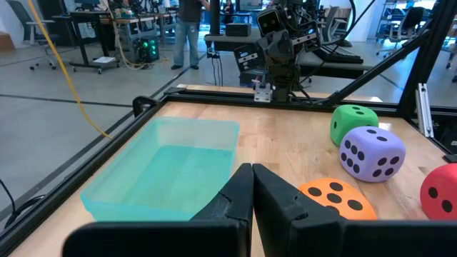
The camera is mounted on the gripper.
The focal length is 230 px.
Q: If you reflected this image in a mirror held along its side edge, would the reflection show the red die @ 438,188 to the left or right of the green die @ 353,116?
A: Left
Q: To place a caption next to the green die @ 353,116 inside the gap between the green die @ 353,116 and the gripper, should it sit to the left or right of the green die @ 353,116?
A: Left
Q: With focus locked on the orange die @ 329,191, does the green die @ 353,116 sit behind the focus or in front of the focus?
A: Behind the focus
Q: After a quarter turn clockwise of the image, which of the green die @ 353,116 or the orange die @ 329,191 lies closer to the left edge?
A: The orange die
Q: Would the orange die @ 329,191 need a longer hook than the green die @ 353,116 to pull it in to the camera?
A: No
Q: Going from the bottom of the image toward the top, which do you get to later: the red die @ 438,188 or the green die @ 353,116?
A: The green die
